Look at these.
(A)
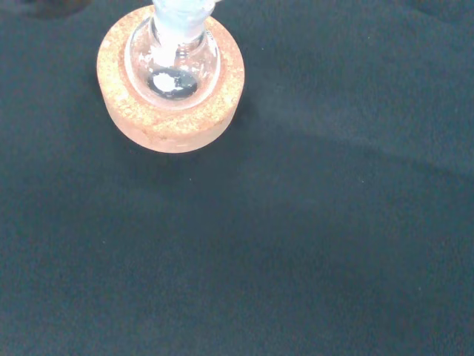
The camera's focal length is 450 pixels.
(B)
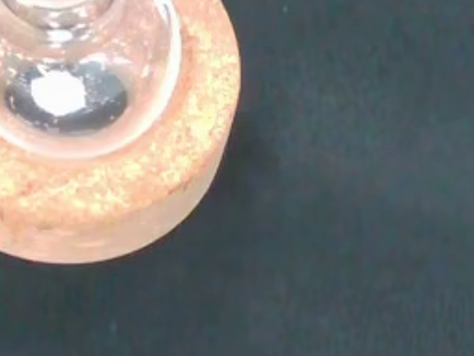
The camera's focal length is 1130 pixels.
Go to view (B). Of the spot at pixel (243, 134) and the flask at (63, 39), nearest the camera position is the flask at (63, 39).
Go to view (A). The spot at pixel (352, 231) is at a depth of ten inches.
